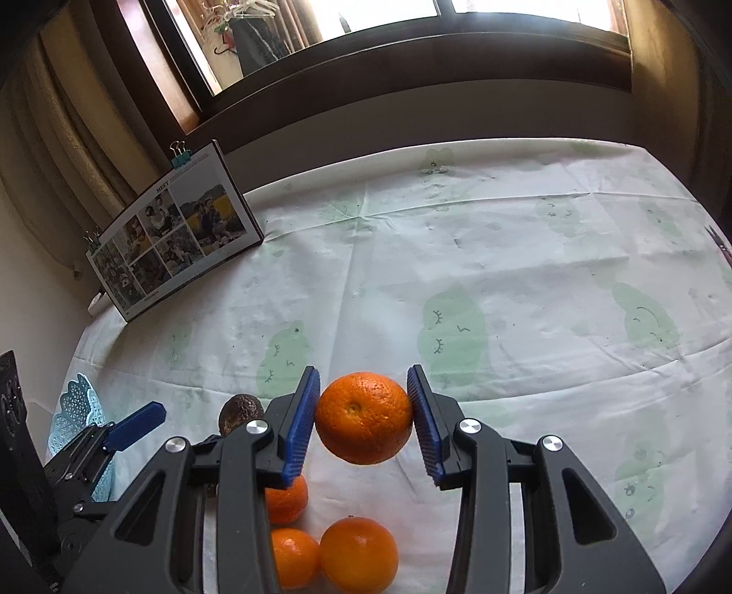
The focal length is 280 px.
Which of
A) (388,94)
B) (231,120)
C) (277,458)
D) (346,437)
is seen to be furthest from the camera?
(231,120)

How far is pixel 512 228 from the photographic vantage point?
21.0cm

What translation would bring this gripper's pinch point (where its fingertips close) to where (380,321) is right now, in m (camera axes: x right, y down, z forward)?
(0.010, -0.023, 0.067)

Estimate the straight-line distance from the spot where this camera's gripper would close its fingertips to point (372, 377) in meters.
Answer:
0.023

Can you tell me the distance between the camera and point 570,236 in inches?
7.26

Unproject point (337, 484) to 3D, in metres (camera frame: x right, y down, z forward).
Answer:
(-0.015, 0.104, 0.135)

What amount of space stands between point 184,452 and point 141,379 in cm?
28.6

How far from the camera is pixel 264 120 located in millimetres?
544

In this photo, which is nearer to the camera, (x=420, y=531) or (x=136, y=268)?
(x=420, y=531)

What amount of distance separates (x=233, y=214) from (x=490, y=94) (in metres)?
0.550

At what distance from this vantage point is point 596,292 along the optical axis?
149mm

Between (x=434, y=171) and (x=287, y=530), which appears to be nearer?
(x=287, y=530)

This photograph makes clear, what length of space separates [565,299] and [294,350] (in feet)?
0.654

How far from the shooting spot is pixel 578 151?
24.6cm

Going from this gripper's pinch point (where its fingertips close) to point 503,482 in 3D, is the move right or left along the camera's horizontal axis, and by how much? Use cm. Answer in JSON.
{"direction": "right", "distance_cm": 3.3}

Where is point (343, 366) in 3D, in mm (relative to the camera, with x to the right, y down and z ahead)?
(-14, 43, 184)

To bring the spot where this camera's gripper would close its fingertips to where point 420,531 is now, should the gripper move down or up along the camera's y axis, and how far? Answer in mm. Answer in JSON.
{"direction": "down", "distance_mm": 80}

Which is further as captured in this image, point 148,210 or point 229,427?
point 148,210

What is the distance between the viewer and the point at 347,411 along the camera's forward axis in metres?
0.097

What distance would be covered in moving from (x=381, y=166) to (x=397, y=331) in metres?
0.229

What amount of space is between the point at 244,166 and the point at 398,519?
2.555ft

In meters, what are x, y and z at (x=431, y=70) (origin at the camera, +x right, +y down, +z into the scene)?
(0.138, -0.475, 0.420)

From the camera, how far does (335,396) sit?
102 millimetres

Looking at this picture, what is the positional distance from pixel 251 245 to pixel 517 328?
0.979 ft

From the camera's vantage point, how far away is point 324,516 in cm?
12.4

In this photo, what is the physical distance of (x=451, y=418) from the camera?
0.085 m

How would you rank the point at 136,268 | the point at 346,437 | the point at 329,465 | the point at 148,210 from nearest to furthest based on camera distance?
the point at 346,437 → the point at 329,465 → the point at 148,210 → the point at 136,268
